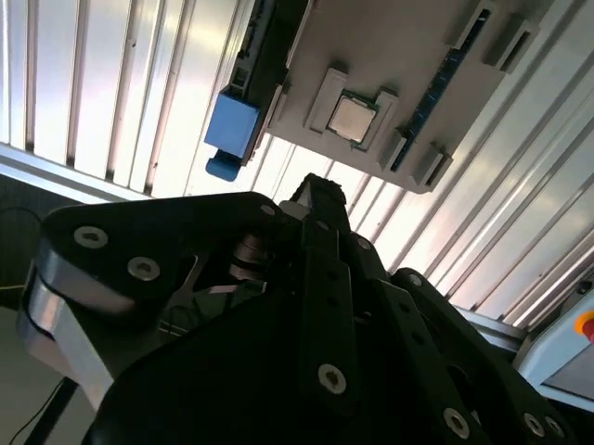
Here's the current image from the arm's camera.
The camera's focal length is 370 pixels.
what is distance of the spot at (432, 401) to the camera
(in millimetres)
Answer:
around 71 millimetres
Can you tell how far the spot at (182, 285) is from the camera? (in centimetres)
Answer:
around 9.7 centimetres
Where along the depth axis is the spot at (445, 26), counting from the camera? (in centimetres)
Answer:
around 28.4 centimetres
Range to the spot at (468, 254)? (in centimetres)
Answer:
around 40.2 centimetres
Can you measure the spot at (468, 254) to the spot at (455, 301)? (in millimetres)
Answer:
around 70 millimetres
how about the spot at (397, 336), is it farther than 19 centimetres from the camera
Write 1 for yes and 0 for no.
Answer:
0
